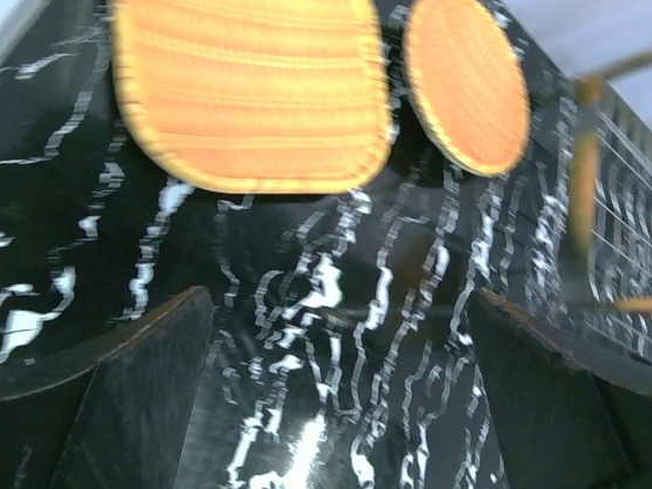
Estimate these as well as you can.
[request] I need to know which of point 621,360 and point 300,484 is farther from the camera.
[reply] point 300,484
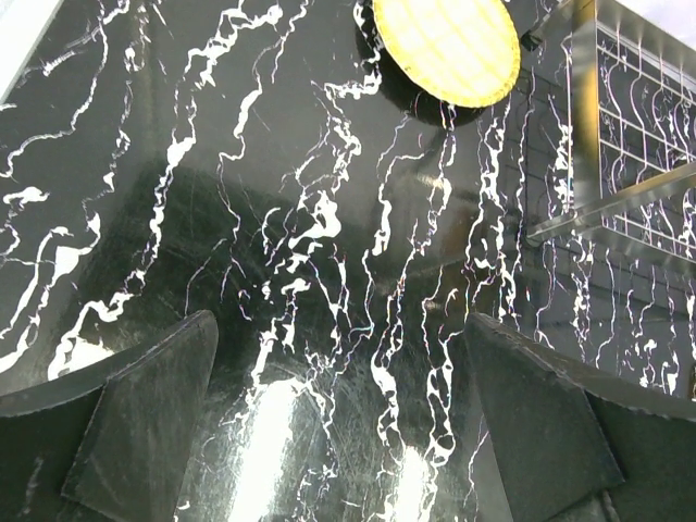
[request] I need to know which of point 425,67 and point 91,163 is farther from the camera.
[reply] point 425,67
